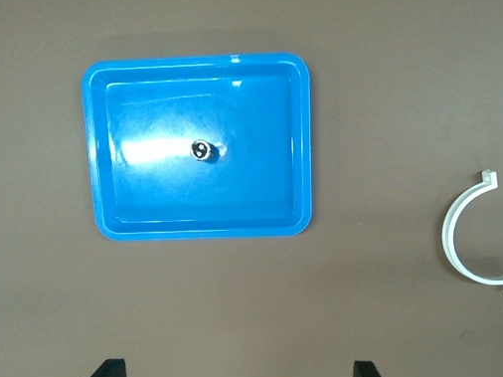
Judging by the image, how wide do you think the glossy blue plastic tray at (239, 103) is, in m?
0.332 m
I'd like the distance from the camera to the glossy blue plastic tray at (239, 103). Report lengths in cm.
58.5 cm
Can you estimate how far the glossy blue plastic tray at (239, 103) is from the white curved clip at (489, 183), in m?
0.397 m
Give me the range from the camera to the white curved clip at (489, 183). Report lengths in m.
0.577 m
